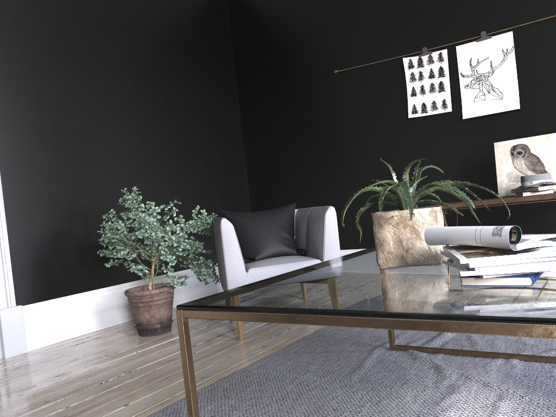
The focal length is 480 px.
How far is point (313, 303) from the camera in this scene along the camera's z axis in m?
1.19

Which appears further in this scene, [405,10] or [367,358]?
[405,10]

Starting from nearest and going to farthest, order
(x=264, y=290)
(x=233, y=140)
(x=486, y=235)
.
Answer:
(x=486, y=235) < (x=264, y=290) < (x=233, y=140)

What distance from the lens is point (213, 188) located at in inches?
205

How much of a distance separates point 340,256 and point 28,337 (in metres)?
2.31

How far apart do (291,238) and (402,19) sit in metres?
2.46

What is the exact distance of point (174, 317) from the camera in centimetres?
409

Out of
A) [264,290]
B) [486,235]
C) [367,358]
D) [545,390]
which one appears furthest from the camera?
[367,358]

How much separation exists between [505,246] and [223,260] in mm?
2169

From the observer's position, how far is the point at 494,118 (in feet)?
13.5

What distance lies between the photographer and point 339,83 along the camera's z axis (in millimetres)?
4917

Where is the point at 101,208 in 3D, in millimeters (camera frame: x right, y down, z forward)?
(-1494, -84, 4082)

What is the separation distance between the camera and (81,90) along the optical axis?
4.02 metres

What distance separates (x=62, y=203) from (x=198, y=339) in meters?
1.59

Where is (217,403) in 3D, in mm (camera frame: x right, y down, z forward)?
(-262, 800, 2082)

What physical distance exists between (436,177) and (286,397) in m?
2.99

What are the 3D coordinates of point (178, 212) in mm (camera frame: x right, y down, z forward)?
(-989, -55, 4777)

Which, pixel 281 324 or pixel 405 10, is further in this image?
pixel 405 10

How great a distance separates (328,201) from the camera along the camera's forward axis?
5098 millimetres

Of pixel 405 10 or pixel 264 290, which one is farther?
pixel 405 10

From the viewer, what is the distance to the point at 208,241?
16.7ft

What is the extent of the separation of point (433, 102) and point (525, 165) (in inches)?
41.7

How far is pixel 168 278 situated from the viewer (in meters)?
4.58
